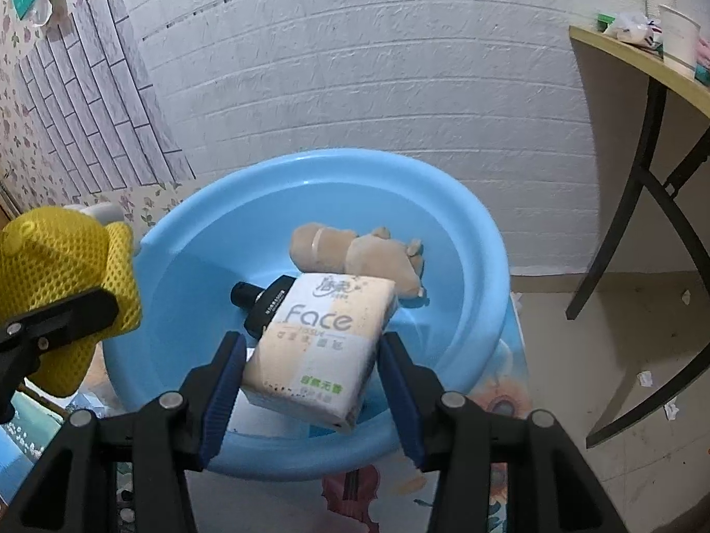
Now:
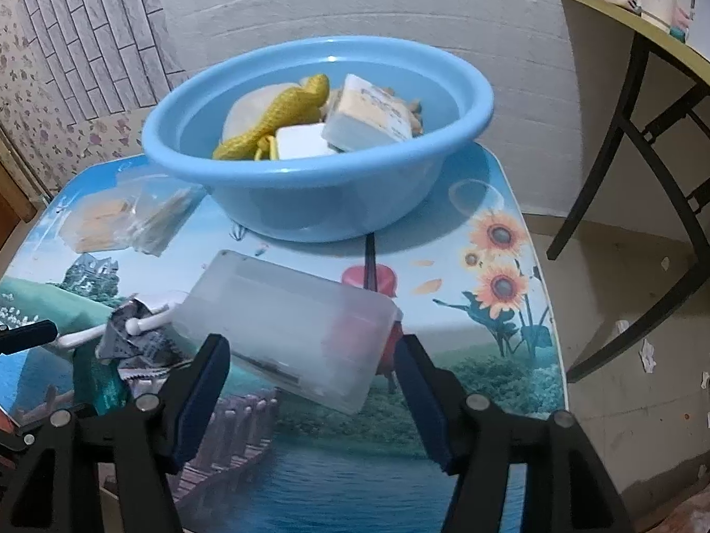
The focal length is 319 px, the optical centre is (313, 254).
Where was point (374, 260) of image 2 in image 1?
hidden
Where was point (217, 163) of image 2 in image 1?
hidden
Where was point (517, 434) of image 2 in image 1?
on the gripper
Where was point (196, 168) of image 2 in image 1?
hidden
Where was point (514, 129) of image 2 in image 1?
[529, 193]
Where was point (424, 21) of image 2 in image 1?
[427, 86]
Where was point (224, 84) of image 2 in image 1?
[196, 224]
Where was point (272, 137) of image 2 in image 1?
hidden
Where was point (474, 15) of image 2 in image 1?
[481, 74]
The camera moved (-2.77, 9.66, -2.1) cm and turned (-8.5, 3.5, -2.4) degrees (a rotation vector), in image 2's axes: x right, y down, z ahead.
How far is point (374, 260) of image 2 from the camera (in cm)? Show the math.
Same point in image 1: hidden, so can't triangulate
Depth ≈ 20.9 cm
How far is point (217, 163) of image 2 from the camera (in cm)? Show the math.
Same point in image 1: hidden, so can't triangulate
Depth ≈ 13.5 cm
